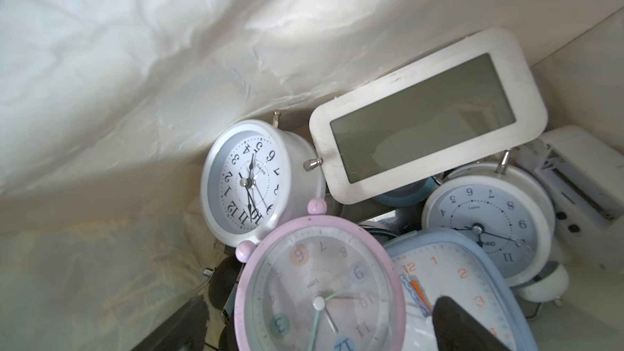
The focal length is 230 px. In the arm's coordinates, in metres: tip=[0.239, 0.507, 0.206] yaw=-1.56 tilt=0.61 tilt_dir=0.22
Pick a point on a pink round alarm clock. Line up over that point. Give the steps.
Pink round alarm clock: pixel (321, 305)
Spot straight below the gripper: (330, 286)
Offset right in the image ≈ -0.004 m
Offset up in the image ≈ -0.009 m
Image right, in the arm's axes = (cos(yaw), sin(yaw)) = (cos(-1.56), sin(-1.56)) = (0.011, -1.000)
Image up, in the arm's axes = (-sin(yaw), cos(yaw)) = (1.000, 0.011)
Move = offset right × image right + offset up × image up = -0.004 × (0.011, -1.000) + (-0.009) × (1.000, 0.011) = (-0.009, 0.004) m
Goal = tip + move = (0.239, 0.507) + (-0.009, 0.004) = (0.230, 0.511) m
Distance to move = √((-0.009)² + 0.004²) = 0.010 m
Lined up to begin with (within 0.02 m)? 0.010 < 0.02, so yes
